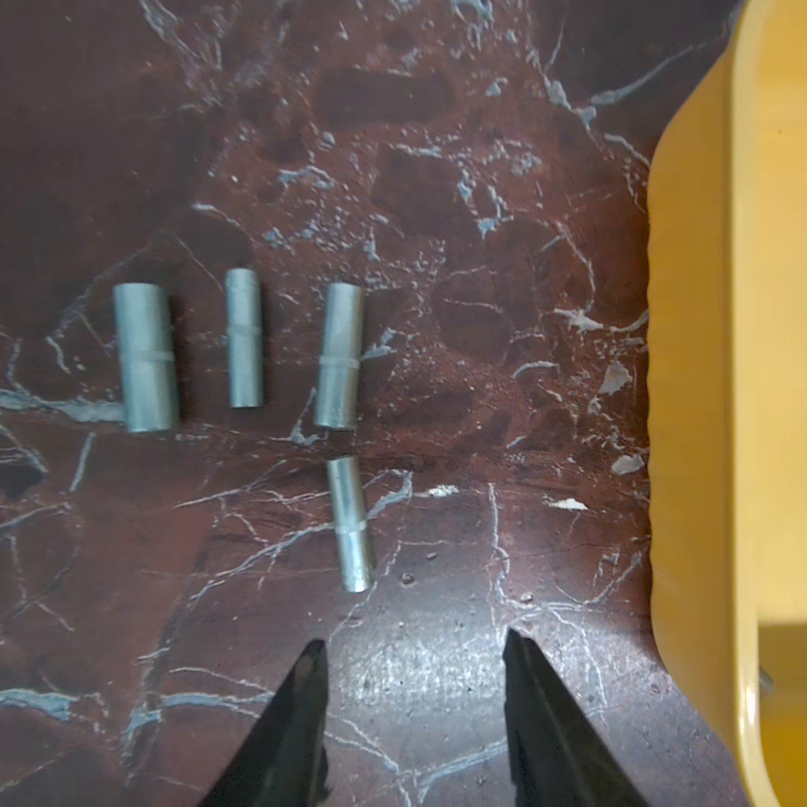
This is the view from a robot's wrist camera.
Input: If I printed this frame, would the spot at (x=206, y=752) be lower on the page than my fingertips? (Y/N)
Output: Y
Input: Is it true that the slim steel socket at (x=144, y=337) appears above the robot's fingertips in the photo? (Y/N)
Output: Y
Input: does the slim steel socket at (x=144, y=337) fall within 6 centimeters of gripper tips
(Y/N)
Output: N
